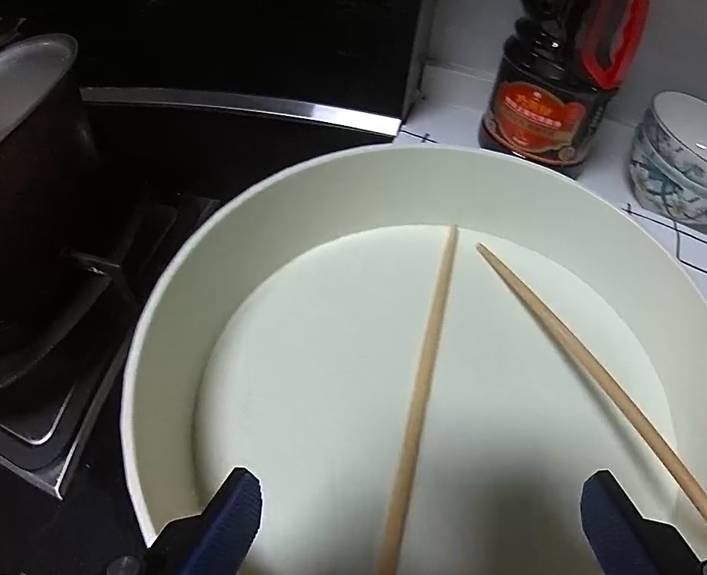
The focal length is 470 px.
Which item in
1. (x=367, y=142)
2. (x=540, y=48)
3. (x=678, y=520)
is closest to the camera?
(x=678, y=520)

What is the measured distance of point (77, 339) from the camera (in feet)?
0.857

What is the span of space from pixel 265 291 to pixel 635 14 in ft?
1.027

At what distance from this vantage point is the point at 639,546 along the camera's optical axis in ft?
0.219

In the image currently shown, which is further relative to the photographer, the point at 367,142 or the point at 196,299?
the point at 367,142

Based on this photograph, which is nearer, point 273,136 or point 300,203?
point 300,203

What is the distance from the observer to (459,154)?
0.265m

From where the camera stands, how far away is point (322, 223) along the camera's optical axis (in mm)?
275

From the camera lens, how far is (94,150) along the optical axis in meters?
0.257

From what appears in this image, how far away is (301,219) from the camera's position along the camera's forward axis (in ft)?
0.867

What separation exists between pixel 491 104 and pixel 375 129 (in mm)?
105

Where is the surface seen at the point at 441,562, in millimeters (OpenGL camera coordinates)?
(36, -119, -177)

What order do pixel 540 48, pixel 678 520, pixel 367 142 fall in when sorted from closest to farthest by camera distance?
pixel 678 520 < pixel 540 48 < pixel 367 142

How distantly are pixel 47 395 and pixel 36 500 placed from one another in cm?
6.3

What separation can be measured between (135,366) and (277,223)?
0.114 metres

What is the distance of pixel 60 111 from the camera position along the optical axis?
19.7 centimetres

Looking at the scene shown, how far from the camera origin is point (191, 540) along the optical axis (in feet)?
0.256

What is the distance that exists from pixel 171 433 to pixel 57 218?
0.438 feet

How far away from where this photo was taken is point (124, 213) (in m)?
0.268

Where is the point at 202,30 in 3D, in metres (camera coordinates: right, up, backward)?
(-0.150, 0.247, -0.387)

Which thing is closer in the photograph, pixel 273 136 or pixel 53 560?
pixel 53 560

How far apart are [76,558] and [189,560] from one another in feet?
0.627

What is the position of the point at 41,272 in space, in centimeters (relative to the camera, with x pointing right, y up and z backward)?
(-17.3, 1.4, -21.8)
